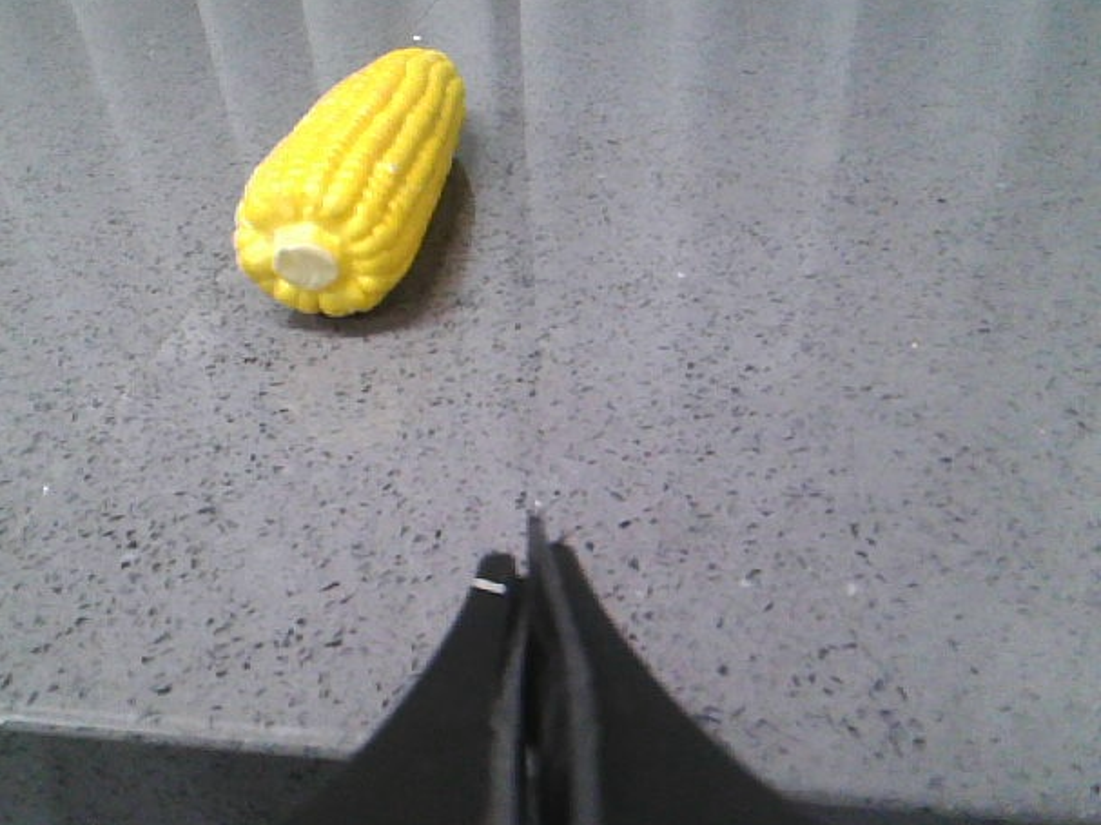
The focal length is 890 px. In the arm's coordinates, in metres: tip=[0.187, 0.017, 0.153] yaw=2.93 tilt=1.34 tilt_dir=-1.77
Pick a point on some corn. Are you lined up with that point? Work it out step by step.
Corn: at (336, 205)
Spot straight below the gripper: (559, 809)
Error right in the image ≈ -0.050 m
Error up in the image ≈ 0.141 m
Image right, in the arm's axes = (cos(yaw), sin(yaw)) = (cos(2.93), sin(2.93)) = (-0.978, 0.210)
Image up, in the arm's axes = (-sin(yaw), cos(yaw)) = (-0.210, -0.978)
Move = error right × image right + error up × image up = -0.050 × (-0.978, 0.210) + 0.141 × (-0.210, -0.978) = (0.019, -0.148) m
New position = tip + move = (0.187, 0.017) + (0.019, -0.148) = (0.206, -0.131) m
Distance to move = √(0.019² + (-0.148)²) = 0.149 m
Lined up (within 0.02 m)? 0.149 ≥ 0.02, so no
